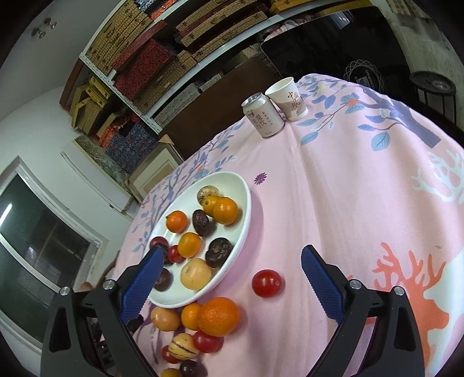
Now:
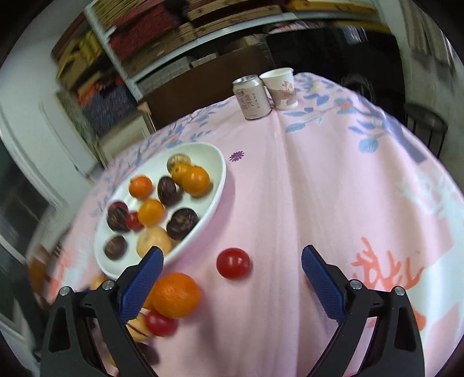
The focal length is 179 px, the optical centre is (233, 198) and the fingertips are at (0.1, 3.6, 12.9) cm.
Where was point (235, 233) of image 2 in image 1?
[266, 255]
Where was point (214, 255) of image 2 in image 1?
[249, 278]
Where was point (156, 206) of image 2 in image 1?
[194, 239]
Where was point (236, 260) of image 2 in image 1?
[269, 280]
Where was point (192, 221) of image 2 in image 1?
[226, 249]
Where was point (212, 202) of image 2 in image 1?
[242, 229]
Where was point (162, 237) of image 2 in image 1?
[202, 267]
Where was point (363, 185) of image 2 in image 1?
[379, 186]
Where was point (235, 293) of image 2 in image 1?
[270, 309]
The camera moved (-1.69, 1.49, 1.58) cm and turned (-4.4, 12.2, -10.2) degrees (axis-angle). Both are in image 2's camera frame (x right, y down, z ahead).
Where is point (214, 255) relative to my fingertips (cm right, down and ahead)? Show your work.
Match in image 1: (249, 278)
Lens distortion: too large to triangulate
Depth by eye ≈ 18.2 cm
Right of the camera ≈ -2.0 cm
Down from the camera ≈ 6.1 cm
From the fingertips = (right, down, depth) - fingertips = (-2.0, 6.1, 18.2) - (0.1, 3.6, 12.9) = (-2.1, 2.5, 5.3) cm
Would closing now pinch that exact spot? no
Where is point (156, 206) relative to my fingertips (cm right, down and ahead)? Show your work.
Match in image 1: (194, 239)
Lens distortion: too large to triangulate
Depth by eye ≈ 22.6 cm
Right of the camera ≈ -10.3 cm
Down from the camera ≈ 1.2 cm
From the fingertips = (right, down, depth) - fingertips = (-10.3, 1.2, 22.6) - (0.1, 3.6, 12.9) = (-10.4, -2.4, 9.7) cm
Would closing now pinch that exact spot? no
